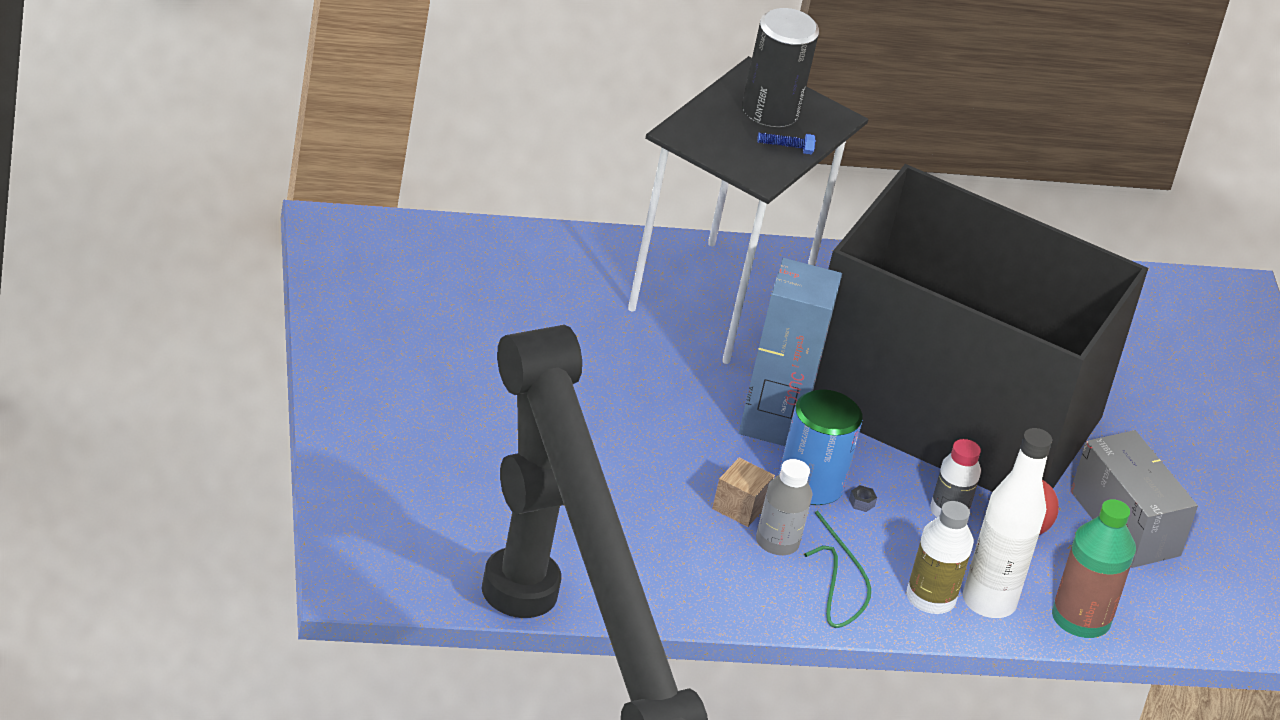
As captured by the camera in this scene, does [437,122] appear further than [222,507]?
Yes

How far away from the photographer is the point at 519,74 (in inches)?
254.46

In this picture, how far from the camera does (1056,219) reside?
640.0 cm

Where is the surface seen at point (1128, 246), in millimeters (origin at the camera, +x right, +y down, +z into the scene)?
(771, -179, 6376)

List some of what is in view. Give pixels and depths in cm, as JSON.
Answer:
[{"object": "bottle", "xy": [785, 509], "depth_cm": 429.4}, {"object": "box", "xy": [1140, 490], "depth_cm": 439.7}]

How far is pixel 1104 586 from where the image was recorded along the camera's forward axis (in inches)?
167.98

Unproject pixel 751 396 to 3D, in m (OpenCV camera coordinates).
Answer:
(0.123, 0.040, 4.443)

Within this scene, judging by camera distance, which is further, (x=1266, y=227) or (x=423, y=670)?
(x=1266, y=227)

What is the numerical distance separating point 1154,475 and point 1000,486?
260 millimetres

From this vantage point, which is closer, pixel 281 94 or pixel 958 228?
pixel 958 228

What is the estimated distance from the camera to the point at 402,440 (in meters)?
4.378

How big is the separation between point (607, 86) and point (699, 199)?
0.306m

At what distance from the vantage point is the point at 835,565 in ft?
14.209

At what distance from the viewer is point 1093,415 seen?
14.909 feet

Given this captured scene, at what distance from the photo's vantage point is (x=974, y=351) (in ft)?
14.380

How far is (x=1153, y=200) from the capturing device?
6483 mm

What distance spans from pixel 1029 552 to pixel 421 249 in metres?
0.830

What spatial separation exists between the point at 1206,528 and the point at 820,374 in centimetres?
46.2
